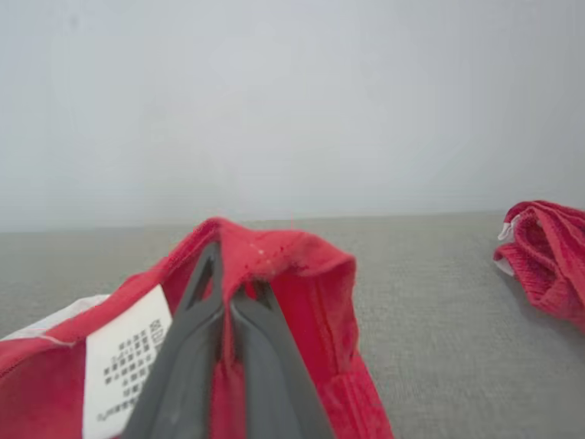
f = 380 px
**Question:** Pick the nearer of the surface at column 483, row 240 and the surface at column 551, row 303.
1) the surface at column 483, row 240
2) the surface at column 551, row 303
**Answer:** 2

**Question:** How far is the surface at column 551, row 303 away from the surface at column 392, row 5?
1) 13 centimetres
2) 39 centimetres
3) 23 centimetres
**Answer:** 2

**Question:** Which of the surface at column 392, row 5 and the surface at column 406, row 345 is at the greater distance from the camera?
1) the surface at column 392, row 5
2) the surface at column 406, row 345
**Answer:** 1

